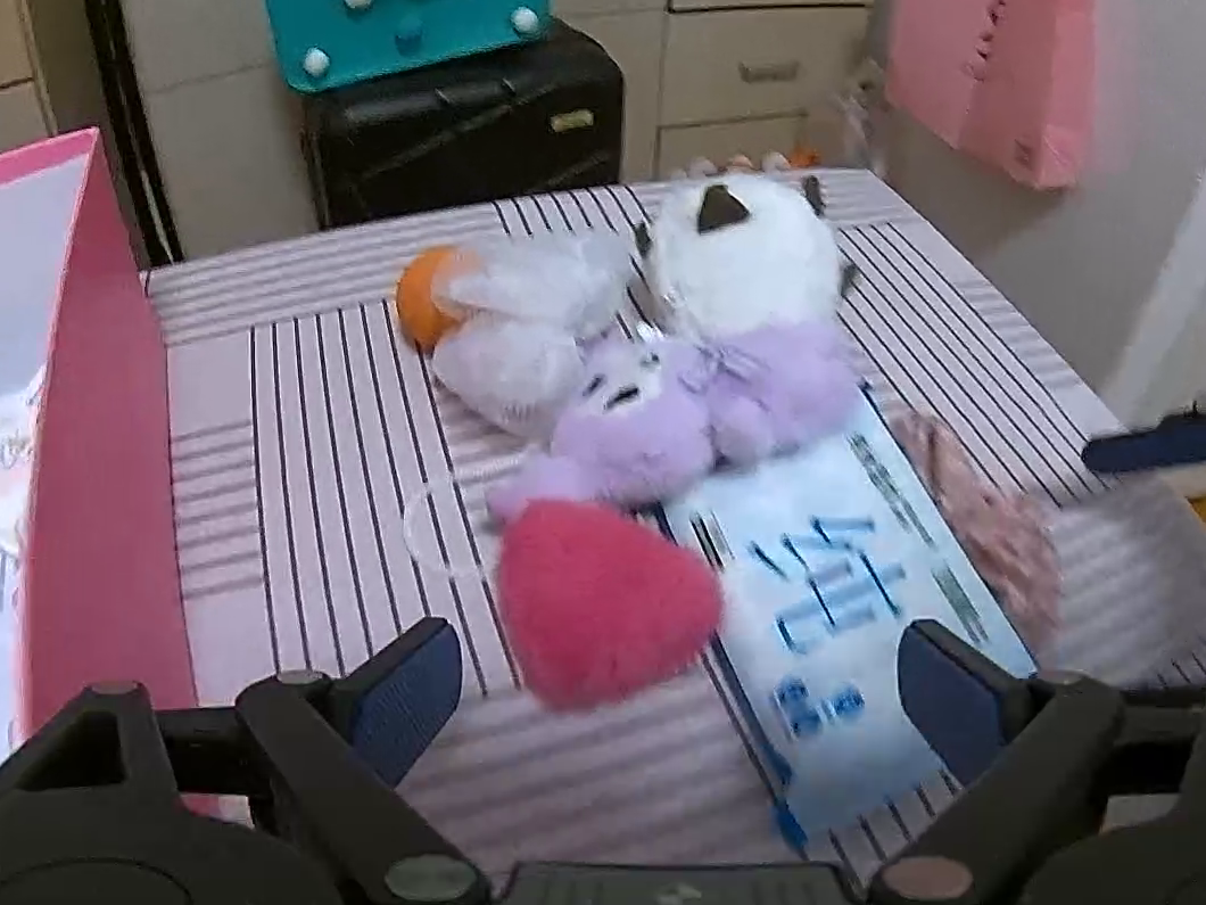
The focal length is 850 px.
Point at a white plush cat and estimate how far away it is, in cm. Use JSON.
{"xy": [744, 260], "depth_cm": 30.3}
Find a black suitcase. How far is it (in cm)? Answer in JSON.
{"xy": [467, 124], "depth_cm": 84.6}
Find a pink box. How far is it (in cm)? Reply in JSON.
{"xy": [95, 438], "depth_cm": 19.2}
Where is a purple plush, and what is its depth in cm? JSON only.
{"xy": [665, 413], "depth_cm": 26.4}
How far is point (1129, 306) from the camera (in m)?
0.89
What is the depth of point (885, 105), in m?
1.20
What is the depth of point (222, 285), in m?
0.36
